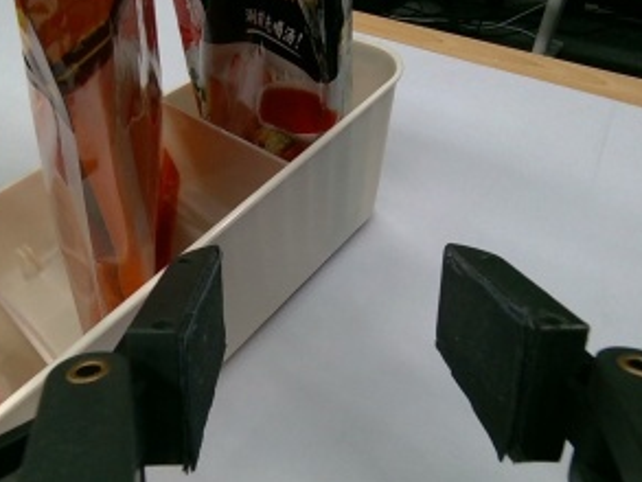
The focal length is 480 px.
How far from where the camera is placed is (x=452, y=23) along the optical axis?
186.7 centimetres

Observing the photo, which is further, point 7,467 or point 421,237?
point 421,237

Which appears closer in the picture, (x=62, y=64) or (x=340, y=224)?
(x=62, y=64)

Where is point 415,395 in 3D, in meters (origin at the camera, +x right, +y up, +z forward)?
(0.041, -0.068, 0.211)

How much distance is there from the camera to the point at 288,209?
18.5cm

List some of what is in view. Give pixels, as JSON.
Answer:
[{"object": "clear-sided packet", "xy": [99, 150]}]

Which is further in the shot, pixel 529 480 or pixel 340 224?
pixel 340 224

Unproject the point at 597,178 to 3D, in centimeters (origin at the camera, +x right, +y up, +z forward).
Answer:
(16.8, 3.8, 30.1)

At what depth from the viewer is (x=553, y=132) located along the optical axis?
33.2 centimetres

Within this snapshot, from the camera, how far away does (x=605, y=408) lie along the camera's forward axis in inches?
2.51

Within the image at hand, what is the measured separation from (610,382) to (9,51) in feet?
1.83

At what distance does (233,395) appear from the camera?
0.693ft

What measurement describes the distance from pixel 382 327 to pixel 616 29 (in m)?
2.06

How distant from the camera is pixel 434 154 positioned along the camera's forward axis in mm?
319

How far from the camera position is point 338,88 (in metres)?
0.19

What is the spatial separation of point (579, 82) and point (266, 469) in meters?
0.39

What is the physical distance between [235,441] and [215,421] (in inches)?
0.50

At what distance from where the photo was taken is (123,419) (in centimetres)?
5.6
